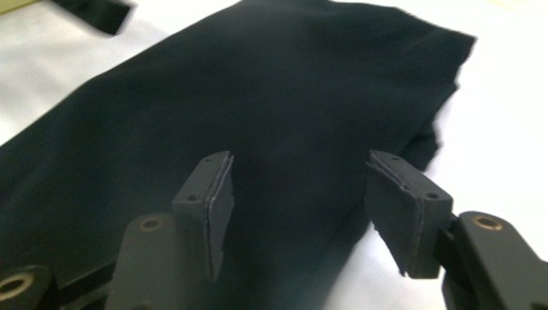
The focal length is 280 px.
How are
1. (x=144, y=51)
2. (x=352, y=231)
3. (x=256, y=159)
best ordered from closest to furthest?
1. (x=352, y=231)
2. (x=256, y=159)
3. (x=144, y=51)

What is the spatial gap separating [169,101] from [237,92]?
4.3cm

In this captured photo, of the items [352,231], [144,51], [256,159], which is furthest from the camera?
[144,51]

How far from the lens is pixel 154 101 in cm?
17.5

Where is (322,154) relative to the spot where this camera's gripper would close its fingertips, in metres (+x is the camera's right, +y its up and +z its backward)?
(0.018, 0.007, -0.045)

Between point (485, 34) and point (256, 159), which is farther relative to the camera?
point (485, 34)

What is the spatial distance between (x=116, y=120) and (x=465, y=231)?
175 mm

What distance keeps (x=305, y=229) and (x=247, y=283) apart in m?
0.033

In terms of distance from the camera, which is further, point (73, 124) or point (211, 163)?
point (73, 124)

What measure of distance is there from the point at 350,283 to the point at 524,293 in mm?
85

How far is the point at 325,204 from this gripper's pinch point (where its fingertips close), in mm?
31

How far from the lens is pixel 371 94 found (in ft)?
0.587

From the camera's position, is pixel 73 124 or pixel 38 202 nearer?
pixel 38 202

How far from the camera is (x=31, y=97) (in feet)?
0.615

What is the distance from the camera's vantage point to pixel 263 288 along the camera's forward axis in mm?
104

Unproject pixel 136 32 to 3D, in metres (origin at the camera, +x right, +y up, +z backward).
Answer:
(-0.111, 0.099, -0.226)

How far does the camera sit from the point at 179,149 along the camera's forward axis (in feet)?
0.508

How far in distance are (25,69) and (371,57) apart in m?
0.249

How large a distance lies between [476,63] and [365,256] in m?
0.178

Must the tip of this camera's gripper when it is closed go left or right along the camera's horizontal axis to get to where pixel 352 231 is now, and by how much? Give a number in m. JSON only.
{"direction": "right", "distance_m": 0.026}

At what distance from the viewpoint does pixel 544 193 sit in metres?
0.154

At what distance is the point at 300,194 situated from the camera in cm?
13.6

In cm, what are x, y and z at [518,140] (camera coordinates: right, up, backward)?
(15.2, 0.9, -17.3)

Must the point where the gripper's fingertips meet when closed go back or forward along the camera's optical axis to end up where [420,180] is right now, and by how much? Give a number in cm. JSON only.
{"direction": "back", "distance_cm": 3.3}

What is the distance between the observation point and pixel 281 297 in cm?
10.1

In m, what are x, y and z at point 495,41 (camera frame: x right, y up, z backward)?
(0.178, 0.090, -0.223)

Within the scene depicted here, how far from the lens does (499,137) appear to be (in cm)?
17.4
